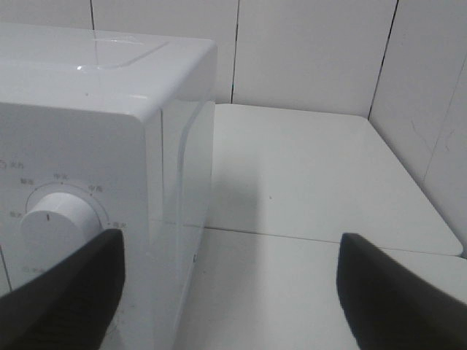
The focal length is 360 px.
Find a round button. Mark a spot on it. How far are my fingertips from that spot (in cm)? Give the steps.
Where the fingertips would meet: at (234, 256), depth ~ 12.0 cm
Round button: at (62, 222), depth ~ 19.1 cm
Ahead = object depth - fingertip depth = 19.1 - 12.0 = 7.1 cm
Right of the fingertips ~ -8.9 cm
Down from the fingertips ~ 0.0 cm
Straight-line distance = sqrt(ahead**2 + right**2 + down**2) = sqrt(7.1**2 + (-8.9)**2 + 0.0**2) = 11.4 cm
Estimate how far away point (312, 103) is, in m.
0.937
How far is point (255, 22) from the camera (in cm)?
84.6
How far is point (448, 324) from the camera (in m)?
0.071
